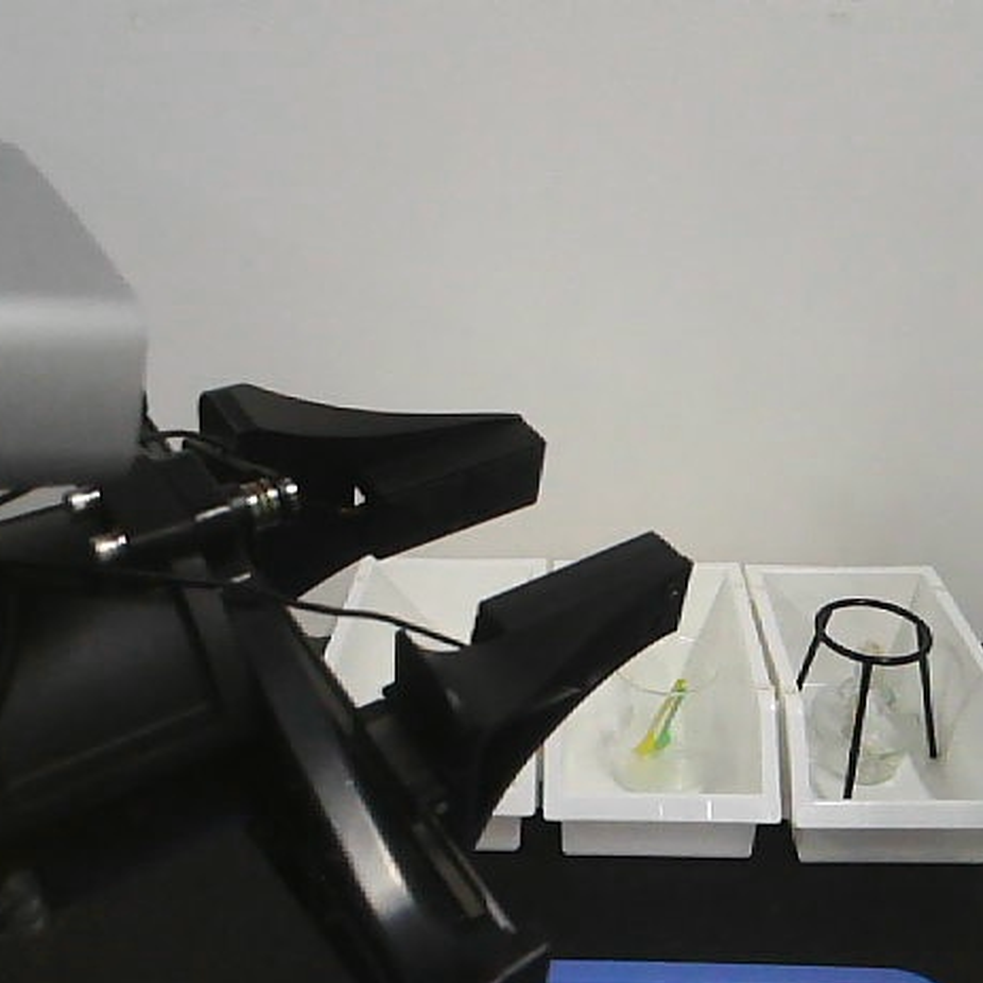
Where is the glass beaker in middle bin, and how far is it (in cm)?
(663, 759), 80.5 cm
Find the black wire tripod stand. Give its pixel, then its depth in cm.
(818, 623), 85.8 cm
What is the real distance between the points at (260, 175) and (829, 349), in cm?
46.7
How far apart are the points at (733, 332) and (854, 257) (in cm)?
10.9
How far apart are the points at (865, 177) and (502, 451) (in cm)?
64.6
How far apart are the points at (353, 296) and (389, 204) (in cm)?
7.8
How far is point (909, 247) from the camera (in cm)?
81.7
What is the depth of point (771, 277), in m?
0.821
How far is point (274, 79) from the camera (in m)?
0.776
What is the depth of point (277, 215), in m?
0.812
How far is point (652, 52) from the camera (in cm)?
75.9
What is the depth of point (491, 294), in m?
0.833
